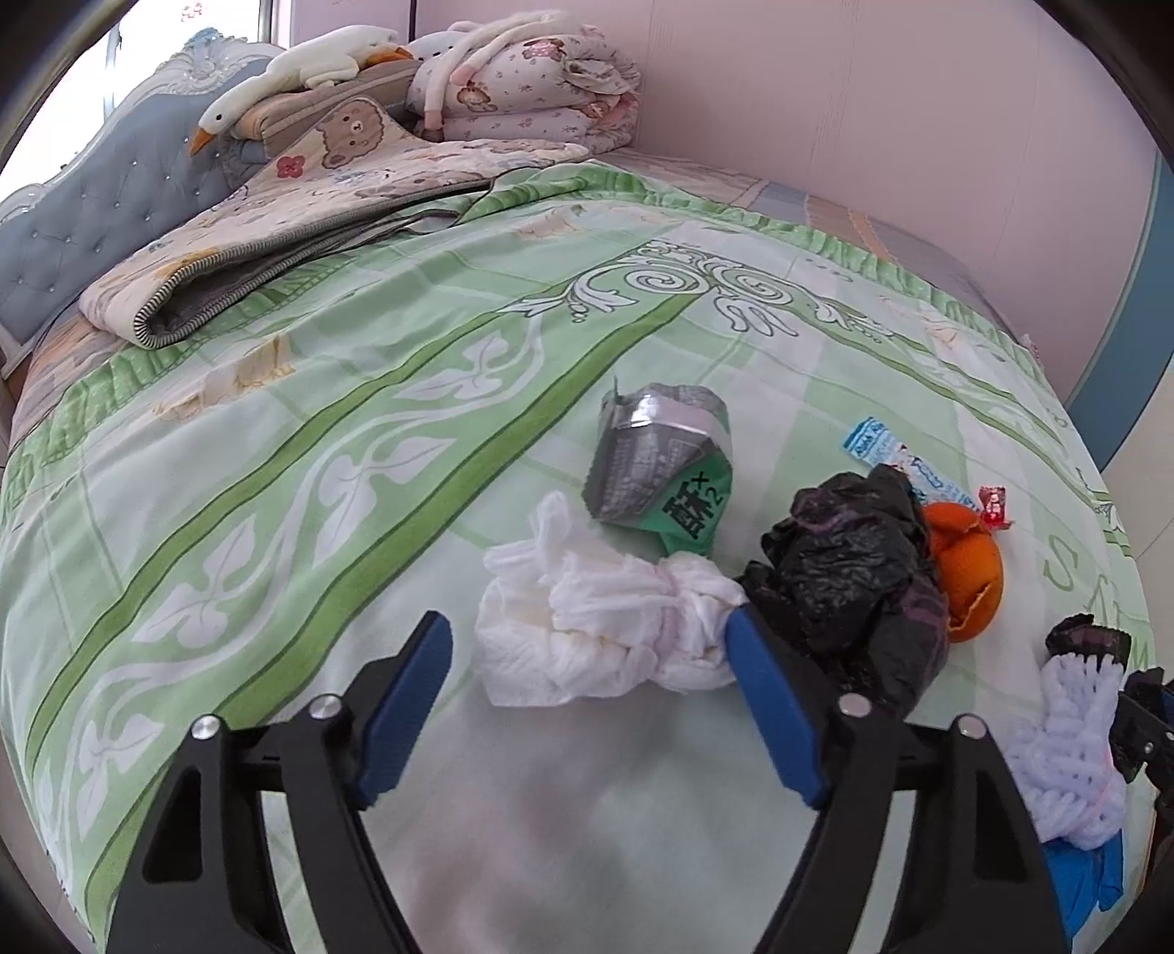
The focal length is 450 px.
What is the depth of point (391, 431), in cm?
19.1
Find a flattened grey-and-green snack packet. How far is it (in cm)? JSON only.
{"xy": [660, 470], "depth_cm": 14.4}
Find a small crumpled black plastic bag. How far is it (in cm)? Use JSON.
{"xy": [855, 579], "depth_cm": 10.2}
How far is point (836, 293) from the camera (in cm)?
38.3
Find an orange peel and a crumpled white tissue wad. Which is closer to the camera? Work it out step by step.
Orange peel: at (968, 574), depth ≈ 12.9 cm
Crumpled white tissue wad: at (601, 630), depth ≈ 10.8 cm
Comparison: 10.8 < 12.9
Answer: crumpled white tissue wad
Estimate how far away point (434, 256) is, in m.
0.34
